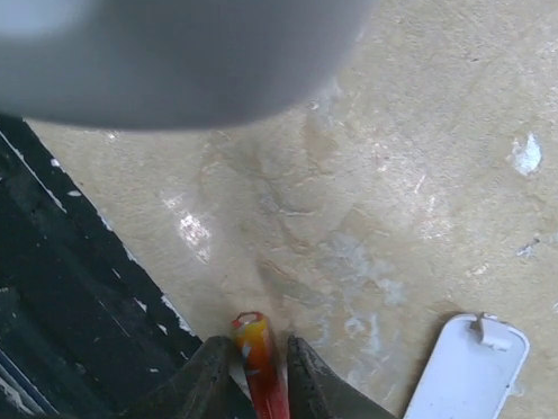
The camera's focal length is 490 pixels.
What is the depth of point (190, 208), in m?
0.14
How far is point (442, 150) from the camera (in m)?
0.13
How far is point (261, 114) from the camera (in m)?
0.13
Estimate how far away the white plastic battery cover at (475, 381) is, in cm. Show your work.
Actual span ~ 2.7 cm
Edge pixels: (429, 360), (507, 396)
Span in pixels = sqrt((507 - 429)**2 + (396 - 360)**2) = 86 px
Depth = focal length * actual span / span in pixels = 490 * 2.7 / 86 = 15.4 cm
